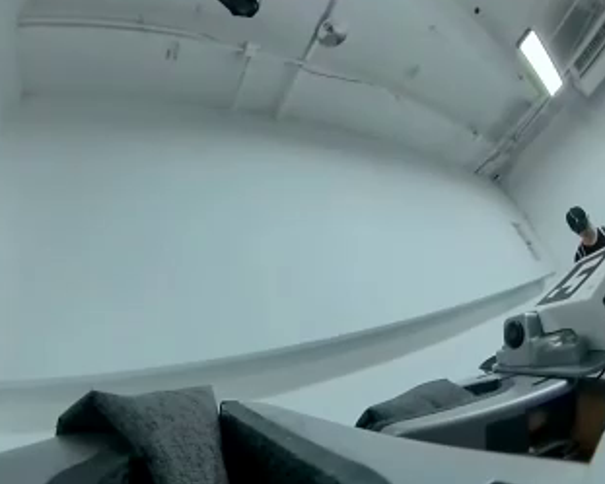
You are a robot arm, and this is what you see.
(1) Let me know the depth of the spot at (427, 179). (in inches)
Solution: 116.5 in
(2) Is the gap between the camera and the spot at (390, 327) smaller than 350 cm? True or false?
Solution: True
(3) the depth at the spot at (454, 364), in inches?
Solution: 71.4 in
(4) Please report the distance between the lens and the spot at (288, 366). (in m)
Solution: 1.242 m
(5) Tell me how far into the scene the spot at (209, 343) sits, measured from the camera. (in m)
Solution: 0.972 m
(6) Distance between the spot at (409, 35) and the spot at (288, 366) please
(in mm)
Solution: 2578 mm
